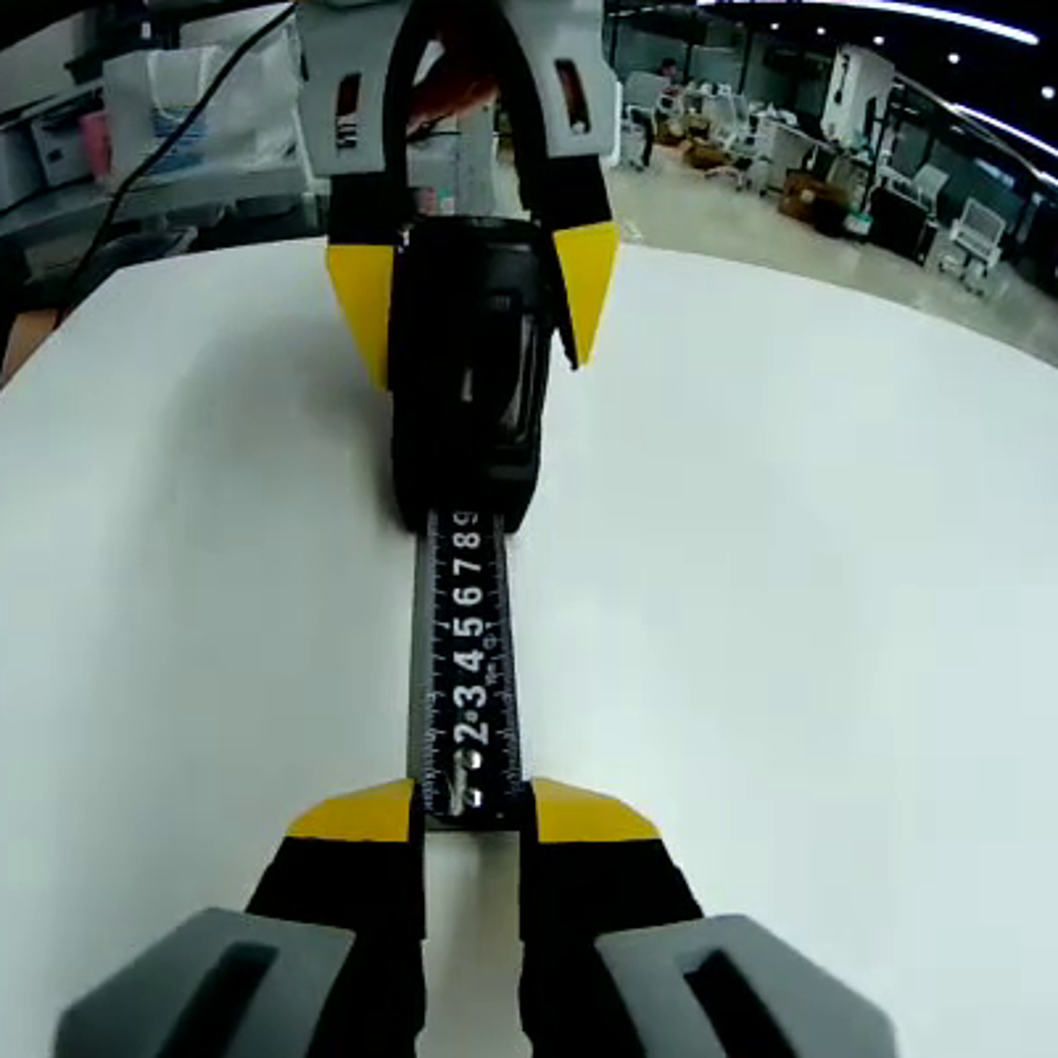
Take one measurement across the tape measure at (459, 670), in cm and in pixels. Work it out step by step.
True size ≈ 2.4 cm
Edges: (418, 670), (513, 670)
Size in pixels = 513 - 418 = 95 px
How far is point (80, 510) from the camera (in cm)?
18.1
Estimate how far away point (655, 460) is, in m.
0.214
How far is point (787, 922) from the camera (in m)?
0.102
